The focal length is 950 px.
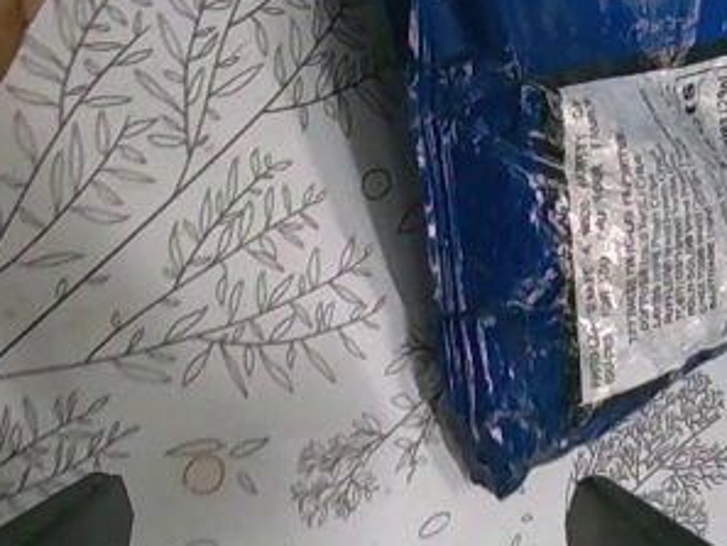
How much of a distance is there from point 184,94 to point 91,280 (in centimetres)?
3.5

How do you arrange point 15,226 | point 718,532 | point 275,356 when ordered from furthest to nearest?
1. point 718,532
2. point 275,356
3. point 15,226

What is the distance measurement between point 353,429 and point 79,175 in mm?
69

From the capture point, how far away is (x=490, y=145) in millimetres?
167

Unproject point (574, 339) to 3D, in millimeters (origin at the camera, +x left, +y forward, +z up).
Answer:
(-40, 180, -13)

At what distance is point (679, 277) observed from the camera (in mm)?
186

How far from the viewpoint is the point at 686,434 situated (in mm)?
227

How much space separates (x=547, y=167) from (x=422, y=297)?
36 mm

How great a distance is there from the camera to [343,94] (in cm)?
17.8

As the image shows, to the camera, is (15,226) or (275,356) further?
(275,356)

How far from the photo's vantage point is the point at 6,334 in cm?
15.0

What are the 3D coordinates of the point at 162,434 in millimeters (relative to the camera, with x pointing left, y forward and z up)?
(35, 164, -28)

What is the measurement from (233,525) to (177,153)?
0.219 feet

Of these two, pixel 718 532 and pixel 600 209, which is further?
pixel 718 532

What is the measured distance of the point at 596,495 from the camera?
135 millimetres

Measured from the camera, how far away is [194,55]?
16.4 cm

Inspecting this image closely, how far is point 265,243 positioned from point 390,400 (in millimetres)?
40

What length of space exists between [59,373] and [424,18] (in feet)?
0.271

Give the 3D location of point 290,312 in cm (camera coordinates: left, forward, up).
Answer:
(1.3, 17.5, -0.7)

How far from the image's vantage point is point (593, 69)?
6.82 inches

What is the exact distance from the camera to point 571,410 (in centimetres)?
18.4

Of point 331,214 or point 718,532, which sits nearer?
point 331,214

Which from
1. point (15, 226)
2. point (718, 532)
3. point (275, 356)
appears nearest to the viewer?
point (15, 226)
